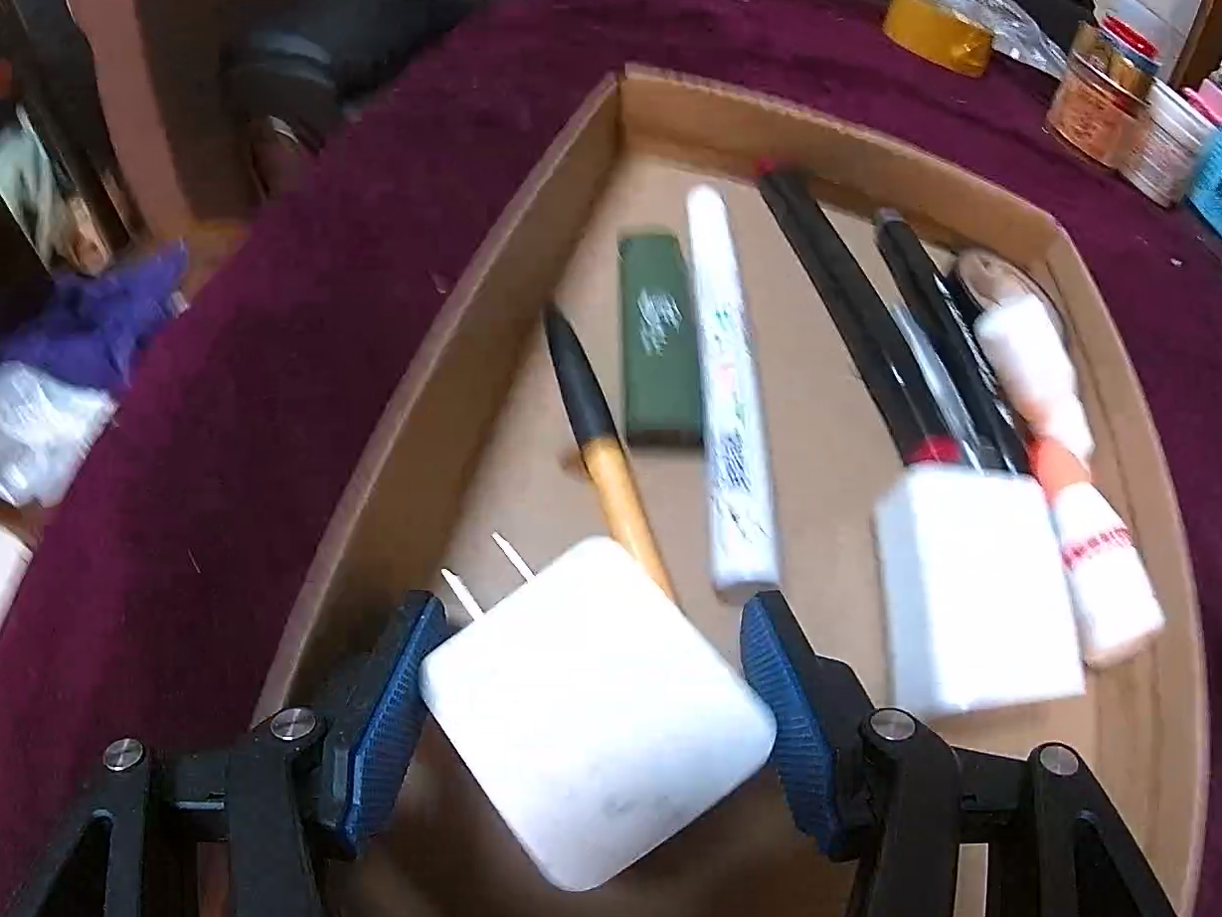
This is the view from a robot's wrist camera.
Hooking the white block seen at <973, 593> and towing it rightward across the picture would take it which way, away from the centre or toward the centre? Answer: away from the centre
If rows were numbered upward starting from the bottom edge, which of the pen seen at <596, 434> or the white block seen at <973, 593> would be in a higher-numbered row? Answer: the pen
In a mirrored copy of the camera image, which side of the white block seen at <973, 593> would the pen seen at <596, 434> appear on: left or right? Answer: right
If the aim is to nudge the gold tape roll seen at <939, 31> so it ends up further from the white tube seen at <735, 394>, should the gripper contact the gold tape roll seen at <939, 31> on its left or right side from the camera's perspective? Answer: left
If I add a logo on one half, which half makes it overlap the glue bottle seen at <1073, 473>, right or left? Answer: right
